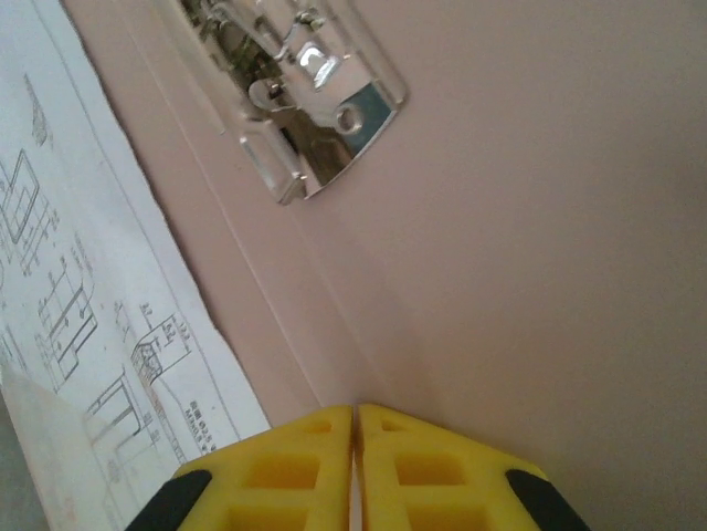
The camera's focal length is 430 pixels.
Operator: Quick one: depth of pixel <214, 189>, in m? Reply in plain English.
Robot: 0.110 m.
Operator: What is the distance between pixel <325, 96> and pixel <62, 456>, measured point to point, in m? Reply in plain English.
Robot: Best guess: 0.218 m.
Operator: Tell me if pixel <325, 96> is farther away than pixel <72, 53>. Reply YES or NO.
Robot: NO
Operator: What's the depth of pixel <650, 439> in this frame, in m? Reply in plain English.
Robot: About 0.062 m from the camera.
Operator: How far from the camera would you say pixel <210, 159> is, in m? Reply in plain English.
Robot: Maybe 0.109 m.
